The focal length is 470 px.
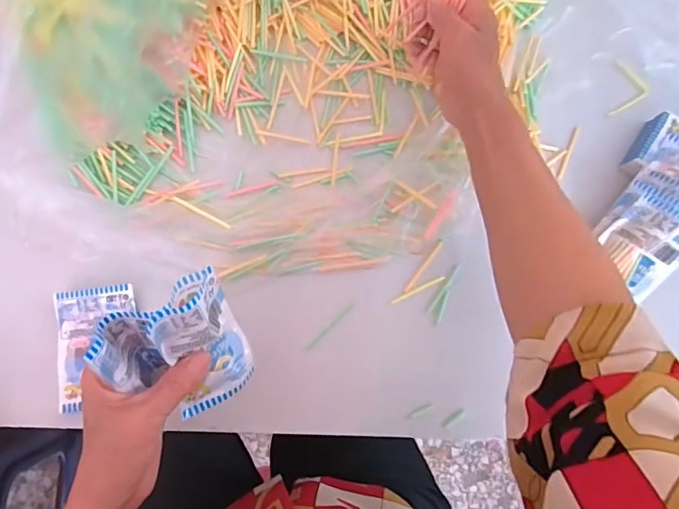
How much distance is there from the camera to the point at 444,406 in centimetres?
42.7

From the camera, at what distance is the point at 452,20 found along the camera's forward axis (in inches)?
15.91

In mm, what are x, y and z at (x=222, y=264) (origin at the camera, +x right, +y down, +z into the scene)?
(-110, 9, 419)

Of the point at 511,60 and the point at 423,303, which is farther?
the point at 511,60

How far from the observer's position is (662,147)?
49.3cm

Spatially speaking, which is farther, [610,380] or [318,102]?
[318,102]

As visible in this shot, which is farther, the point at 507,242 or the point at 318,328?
the point at 318,328

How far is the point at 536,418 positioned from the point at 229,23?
0.438 meters

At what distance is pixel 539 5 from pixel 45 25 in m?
0.493

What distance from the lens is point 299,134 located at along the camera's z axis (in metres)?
0.463

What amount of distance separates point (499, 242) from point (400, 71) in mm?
216

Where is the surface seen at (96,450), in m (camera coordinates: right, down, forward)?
(-0.153, 0.123, 0.273)

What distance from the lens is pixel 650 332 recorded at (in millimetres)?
315

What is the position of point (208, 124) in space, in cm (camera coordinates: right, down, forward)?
(-13.4, -13.2, 45.5)

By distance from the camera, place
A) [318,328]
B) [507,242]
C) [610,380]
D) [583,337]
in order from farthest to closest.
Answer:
[318,328] → [507,242] → [583,337] → [610,380]

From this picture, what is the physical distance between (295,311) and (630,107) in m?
0.414

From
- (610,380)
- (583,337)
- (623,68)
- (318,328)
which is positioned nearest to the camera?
(610,380)

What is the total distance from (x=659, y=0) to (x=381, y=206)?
1.230 feet

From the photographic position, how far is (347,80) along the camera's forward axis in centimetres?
48.8

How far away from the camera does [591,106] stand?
1.747ft

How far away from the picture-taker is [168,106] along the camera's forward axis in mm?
451

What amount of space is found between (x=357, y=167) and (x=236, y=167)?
121 millimetres

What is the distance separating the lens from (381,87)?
497mm
